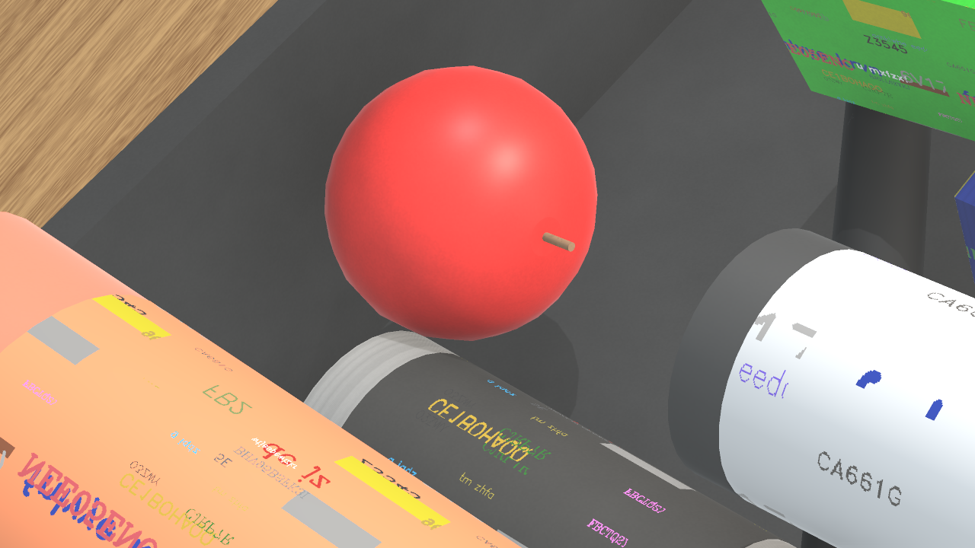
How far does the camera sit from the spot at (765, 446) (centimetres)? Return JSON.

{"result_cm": 49.5}

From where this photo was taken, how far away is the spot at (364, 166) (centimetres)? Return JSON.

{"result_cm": 61.8}

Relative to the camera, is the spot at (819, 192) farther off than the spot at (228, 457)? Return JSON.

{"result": true}

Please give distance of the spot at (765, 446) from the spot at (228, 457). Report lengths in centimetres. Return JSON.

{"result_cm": 11.6}

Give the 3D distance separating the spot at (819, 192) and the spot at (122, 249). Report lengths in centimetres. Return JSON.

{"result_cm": 21.6}

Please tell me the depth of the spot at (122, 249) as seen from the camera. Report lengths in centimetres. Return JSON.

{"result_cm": 61.2}

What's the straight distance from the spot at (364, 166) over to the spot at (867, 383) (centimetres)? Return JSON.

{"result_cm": 18.6}

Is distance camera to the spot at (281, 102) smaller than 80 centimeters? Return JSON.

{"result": true}

